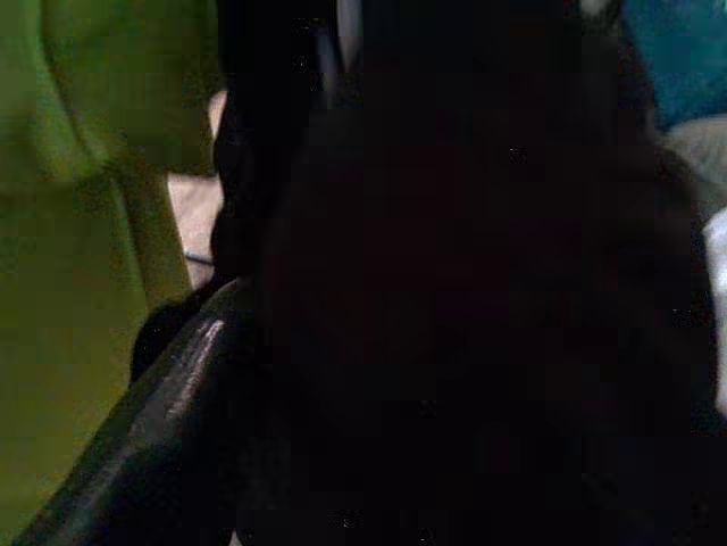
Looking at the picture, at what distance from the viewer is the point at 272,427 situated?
76 mm

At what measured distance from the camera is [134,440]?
0.06m

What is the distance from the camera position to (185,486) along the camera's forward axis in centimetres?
5.8

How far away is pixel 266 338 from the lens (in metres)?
0.07

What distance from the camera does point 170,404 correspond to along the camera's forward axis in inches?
2.40

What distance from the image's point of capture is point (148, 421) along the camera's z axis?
0.195 ft
